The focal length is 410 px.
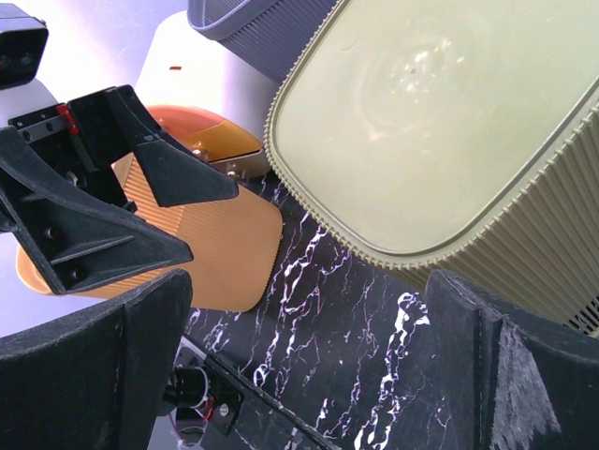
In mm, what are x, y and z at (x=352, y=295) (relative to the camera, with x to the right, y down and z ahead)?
(75, 99, 566)

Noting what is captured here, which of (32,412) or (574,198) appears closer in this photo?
(32,412)

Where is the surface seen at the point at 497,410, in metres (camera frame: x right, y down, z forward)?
(0.045, 0.042, 0.088)

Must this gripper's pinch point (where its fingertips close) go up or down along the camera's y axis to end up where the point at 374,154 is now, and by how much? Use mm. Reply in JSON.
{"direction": "up", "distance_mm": 59}

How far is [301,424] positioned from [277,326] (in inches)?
5.84

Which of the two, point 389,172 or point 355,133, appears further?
point 355,133

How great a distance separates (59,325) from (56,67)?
0.812 m

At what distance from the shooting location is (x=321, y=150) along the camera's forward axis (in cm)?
25.8

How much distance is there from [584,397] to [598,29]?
0.180 meters

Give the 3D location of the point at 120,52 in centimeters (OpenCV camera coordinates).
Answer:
(-34.3, -33.2, 80.6)

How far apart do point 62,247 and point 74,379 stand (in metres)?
0.194

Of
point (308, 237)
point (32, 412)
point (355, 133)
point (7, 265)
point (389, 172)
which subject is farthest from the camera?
point (7, 265)

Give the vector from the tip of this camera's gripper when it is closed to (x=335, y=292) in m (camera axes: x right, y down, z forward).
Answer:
(0.050, 0.079, 0.439)

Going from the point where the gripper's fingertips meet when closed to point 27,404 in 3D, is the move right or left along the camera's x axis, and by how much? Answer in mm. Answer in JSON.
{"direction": "left", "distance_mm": 48}

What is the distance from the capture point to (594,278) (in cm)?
25.3

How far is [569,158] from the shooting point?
0.170m

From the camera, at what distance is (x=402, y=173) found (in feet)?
0.696

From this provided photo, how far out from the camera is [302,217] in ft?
2.229

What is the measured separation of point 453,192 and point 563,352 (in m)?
0.132

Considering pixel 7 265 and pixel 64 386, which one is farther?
pixel 7 265

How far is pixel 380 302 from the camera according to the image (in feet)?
1.748

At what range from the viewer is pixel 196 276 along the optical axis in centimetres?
59.0

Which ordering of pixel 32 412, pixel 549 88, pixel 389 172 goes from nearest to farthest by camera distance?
pixel 32 412 < pixel 549 88 < pixel 389 172

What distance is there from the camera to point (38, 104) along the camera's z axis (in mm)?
275

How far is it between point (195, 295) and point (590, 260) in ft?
1.671

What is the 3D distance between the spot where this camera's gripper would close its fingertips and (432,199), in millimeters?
84

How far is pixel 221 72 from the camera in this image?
59.9 centimetres
